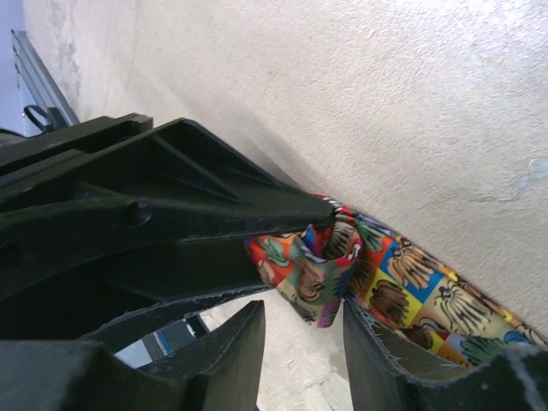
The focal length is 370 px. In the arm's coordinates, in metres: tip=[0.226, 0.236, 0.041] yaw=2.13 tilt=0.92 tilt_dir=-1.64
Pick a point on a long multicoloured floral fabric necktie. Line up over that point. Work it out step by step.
Long multicoloured floral fabric necktie: pixel (354, 261)
Where the gripper would land: (344, 281)
Error right in the picture: about 0.011 m
Error up in the picture: about 0.014 m
Picture right, in the arm's axes = (cos(yaw), sin(yaw)) = (cos(2.13), sin(2.13)) = (-0.531, 0.848)
Picture up, in the arm's axes = (-sin(yaw), cos(yaw)) = (-0.848, -0.531)
Move = error right * picture right + error up * picture up = 0.011 * (-0.531, 0.848) + 0.014 * (-0.848, -0.531) = (-0.018, 0.002) m
Target = tip + move = (0.226, 0.236) + (-0.018, 0.002) = (0.208, 0.238) m
Distance to move = sqrt((-0.018)^2 + 0.002^2) = 0.018 m
Lined up already (within 0.02 m)? 0.018 < 0.02, so yes
